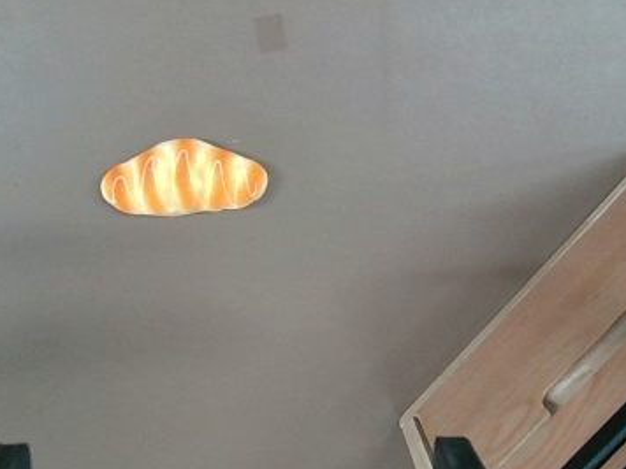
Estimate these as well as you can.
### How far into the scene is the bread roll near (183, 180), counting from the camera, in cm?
53.3 cm

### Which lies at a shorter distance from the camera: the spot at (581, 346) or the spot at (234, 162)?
The spot at (581, 346)

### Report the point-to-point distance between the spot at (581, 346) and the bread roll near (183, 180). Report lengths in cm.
31.2 cm

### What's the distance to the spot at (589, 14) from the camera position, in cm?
55.6 cm

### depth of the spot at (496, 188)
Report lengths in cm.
58.1 cm

